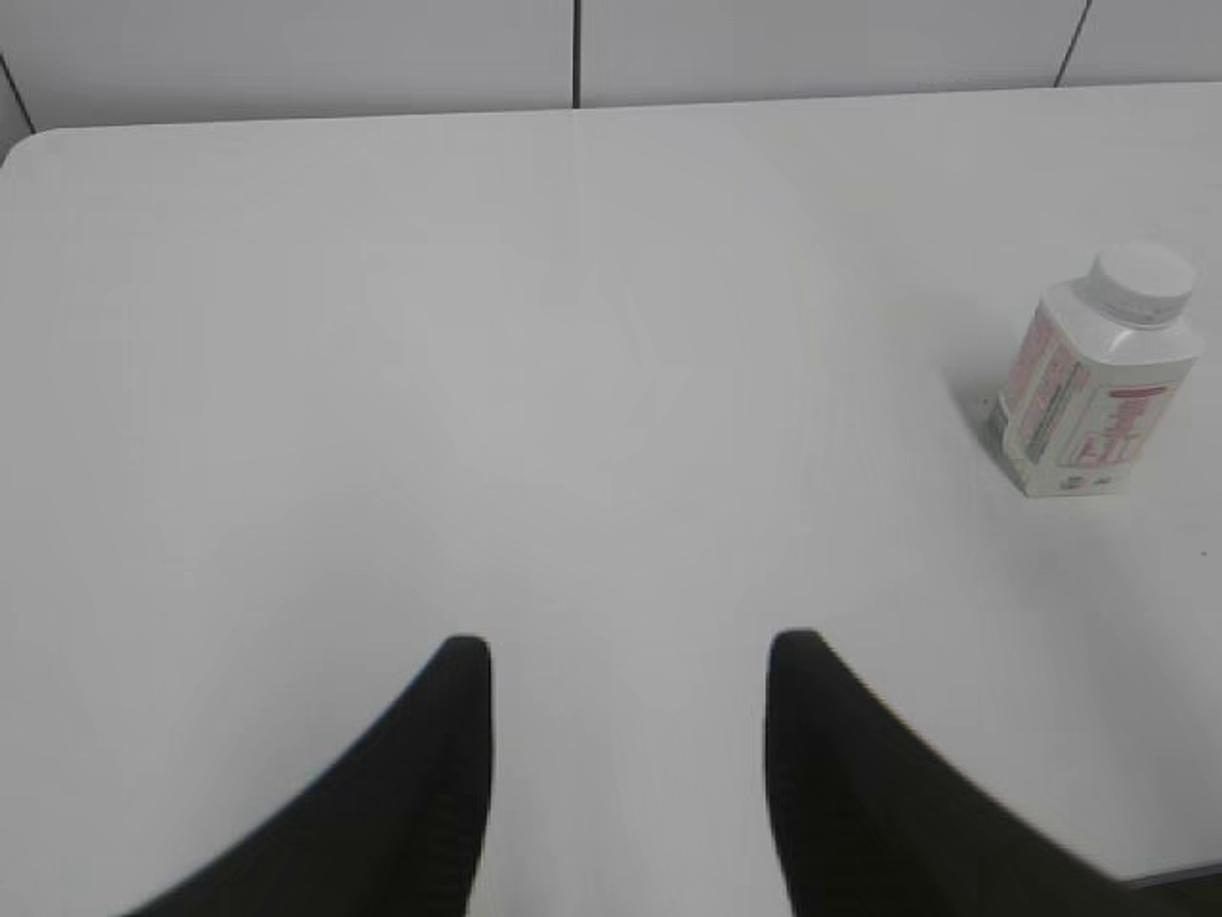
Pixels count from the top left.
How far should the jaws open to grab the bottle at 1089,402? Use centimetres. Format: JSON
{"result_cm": 6.1}

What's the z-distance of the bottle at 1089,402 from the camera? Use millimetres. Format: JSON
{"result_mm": 369}

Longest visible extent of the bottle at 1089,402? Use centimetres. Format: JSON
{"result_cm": 11.5}

